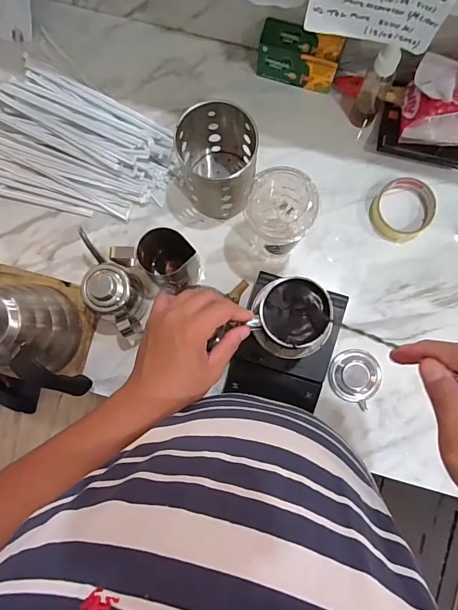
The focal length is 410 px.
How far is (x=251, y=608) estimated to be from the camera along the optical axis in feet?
0.59

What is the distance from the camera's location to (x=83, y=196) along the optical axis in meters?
0.62

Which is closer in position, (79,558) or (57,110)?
(79,558)

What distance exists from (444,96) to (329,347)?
1.153 feet

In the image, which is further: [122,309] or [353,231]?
[353,231]

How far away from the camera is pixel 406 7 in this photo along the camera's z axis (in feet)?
1.36

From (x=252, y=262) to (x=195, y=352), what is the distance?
0.26m

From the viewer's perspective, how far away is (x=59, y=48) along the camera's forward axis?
0.66 m

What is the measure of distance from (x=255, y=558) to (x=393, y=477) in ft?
1.36

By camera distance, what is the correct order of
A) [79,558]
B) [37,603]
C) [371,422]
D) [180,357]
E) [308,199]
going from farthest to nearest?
[371,422]
[308,199]
[180,357]
[79,558]
[37,603]

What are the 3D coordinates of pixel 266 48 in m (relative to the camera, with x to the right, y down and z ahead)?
(0.051, -0.349, 0.600)

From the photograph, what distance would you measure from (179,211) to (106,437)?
0.38 meters

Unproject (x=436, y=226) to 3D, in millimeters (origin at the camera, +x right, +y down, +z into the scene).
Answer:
(301, -110, 603)

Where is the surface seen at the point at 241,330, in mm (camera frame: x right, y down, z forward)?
(14, 28, 422)

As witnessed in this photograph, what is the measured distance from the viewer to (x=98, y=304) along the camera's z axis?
510mm

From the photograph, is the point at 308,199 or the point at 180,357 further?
the point at 308,199

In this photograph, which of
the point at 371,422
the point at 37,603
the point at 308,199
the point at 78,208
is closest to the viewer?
the point at 37,603

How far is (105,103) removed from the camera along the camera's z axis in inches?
25.15

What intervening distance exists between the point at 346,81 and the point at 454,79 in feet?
0.48

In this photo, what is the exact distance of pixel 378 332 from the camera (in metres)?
0.59

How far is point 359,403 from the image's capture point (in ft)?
1.87

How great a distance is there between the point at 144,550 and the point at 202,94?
62.5 cm

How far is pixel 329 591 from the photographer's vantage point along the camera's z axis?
0.644 ft
